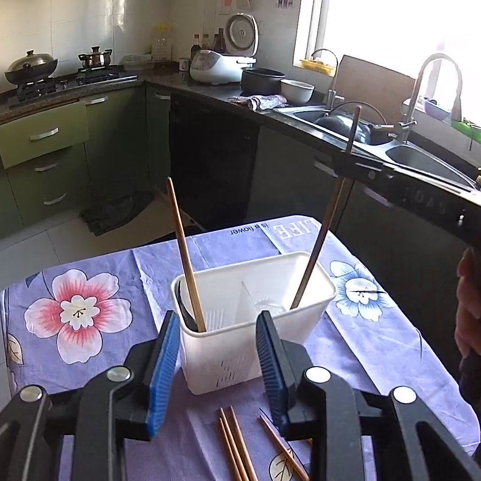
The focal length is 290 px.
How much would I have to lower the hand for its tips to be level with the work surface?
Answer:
approx. 231 millimeters
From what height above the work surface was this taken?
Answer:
approx. 344 millimeters
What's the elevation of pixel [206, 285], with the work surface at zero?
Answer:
approx. 143 millimeters
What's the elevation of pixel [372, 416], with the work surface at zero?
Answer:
approx. 273 millimeters
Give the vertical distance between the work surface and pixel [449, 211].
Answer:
approx. 300 millimeters
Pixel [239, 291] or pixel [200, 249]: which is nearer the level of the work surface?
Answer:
pixel [200, 249]
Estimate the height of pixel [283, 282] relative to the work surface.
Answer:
approx. 125 millimeters
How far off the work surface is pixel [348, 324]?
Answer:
approx. 0 millimeters
